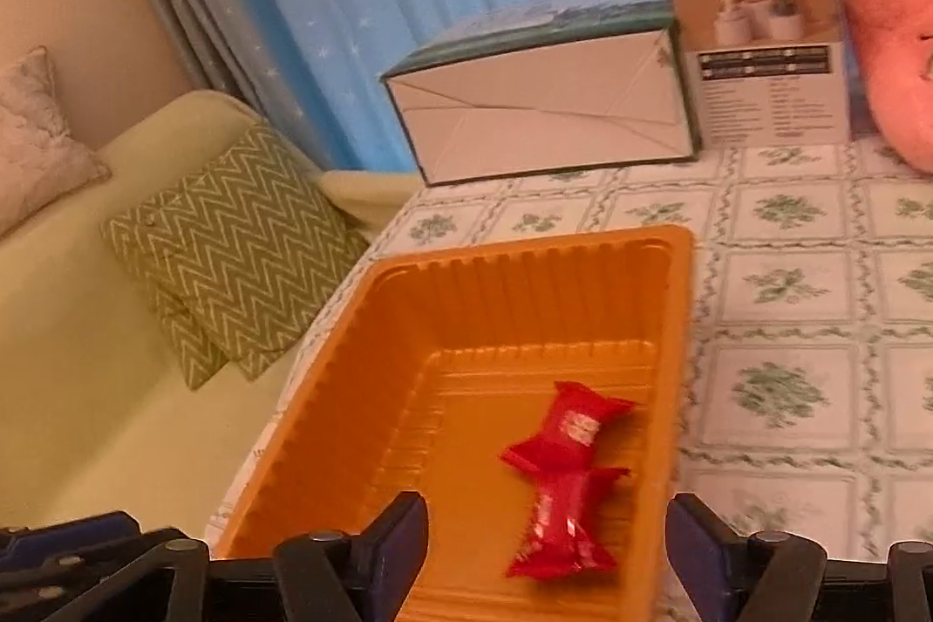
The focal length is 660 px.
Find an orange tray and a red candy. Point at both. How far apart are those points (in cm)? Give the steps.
Orange tray: pixel (439, 366), depth ≈ 43.9 cm
Red candy: pixel (555, 548), depth ≈ 28.2 cm
Offset in the image plane ≈ 10.8 cm
Depth offset = 43.9 - 28.2 = 15.7 cm
Distance = √(offset in the image plane² + depth offset²) = √(10.8² + 15.7²) = 19.1 cm
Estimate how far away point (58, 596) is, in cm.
12.3
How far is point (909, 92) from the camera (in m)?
0.428
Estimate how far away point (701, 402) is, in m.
0.355
